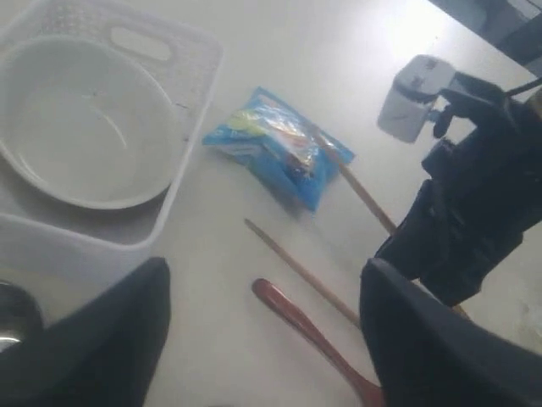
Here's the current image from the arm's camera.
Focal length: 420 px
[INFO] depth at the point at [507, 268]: 452 mm.
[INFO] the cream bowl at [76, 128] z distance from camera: 312 mm.
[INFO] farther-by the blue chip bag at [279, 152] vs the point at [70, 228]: 60 mm.
